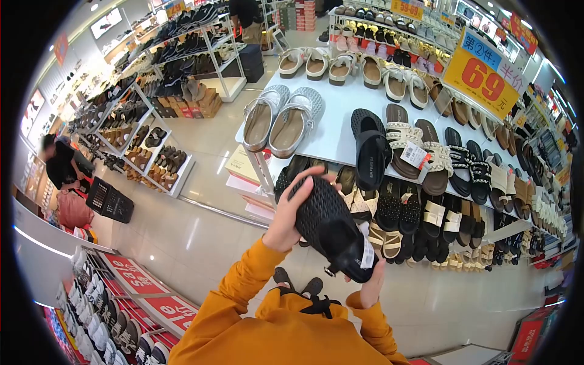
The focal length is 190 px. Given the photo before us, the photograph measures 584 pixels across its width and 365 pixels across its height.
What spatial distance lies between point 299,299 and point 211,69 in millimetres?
2468

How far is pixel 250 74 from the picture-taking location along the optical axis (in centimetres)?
245.5

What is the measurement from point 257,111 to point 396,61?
5.064ft

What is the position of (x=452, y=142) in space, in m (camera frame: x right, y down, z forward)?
(0.461, -0.146, 0.408)

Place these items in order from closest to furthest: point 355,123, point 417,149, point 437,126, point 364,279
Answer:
point 364,279, point 417,149, point 355,123, point 437,126

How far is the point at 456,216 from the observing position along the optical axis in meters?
0.571

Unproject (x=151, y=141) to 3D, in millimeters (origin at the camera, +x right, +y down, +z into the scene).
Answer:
(-1366, -459, 1287)

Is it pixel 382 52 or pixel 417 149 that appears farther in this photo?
pixel 382 52

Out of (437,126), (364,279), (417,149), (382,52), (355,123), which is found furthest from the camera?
(382,52)

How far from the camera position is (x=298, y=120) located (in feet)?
1.439

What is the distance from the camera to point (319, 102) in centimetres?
45.3

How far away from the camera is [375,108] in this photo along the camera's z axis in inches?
18.78

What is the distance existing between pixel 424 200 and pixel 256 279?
2.333 feet

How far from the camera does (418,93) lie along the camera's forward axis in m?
0.505

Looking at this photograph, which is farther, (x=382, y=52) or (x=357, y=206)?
(x=382, y=52)

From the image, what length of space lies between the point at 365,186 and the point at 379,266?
0.159 m

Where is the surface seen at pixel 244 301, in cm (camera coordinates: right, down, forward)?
(-12.0, 24.5, 35.0)

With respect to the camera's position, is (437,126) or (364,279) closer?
(364,279)

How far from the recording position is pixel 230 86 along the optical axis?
83.17 inches

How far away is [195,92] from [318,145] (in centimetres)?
219.0

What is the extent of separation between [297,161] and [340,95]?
0.321 meters

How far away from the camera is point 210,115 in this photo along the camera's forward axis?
2.099 meters

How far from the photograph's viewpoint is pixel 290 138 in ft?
1.371
